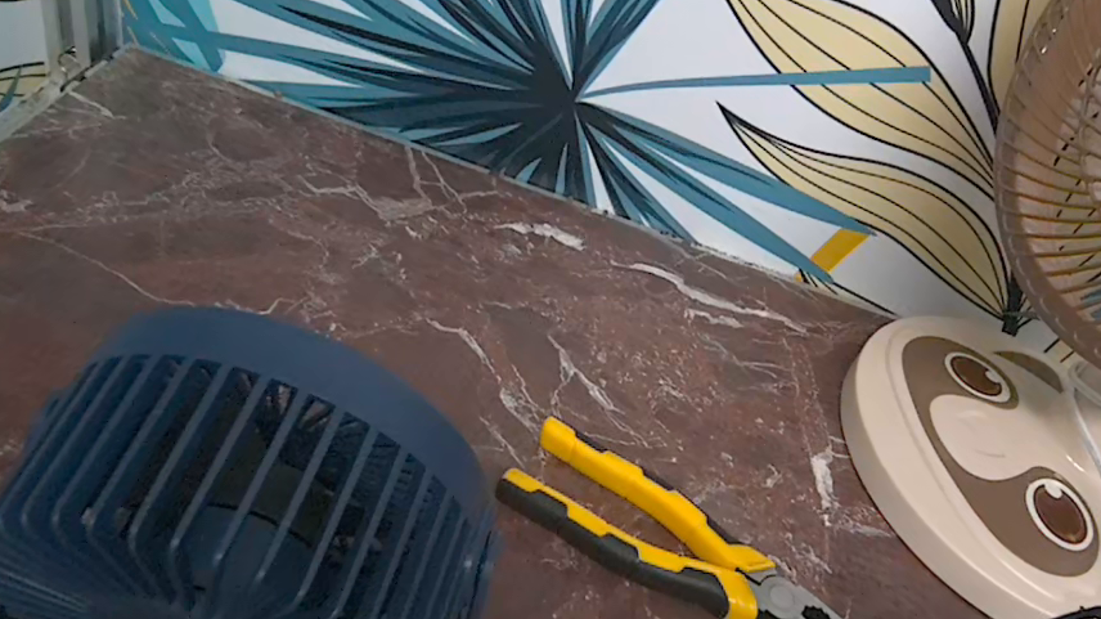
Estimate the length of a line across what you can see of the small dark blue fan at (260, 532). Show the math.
Physical span ~ 12.6 cm
Endpoints: (17, 466), (482, 594)
Apparent span = sqrt((482 - 17)**2 + (594 - 466)**2) = 482 px
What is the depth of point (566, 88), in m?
0.564
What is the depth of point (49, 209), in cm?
43.2
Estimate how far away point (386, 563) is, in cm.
22.2
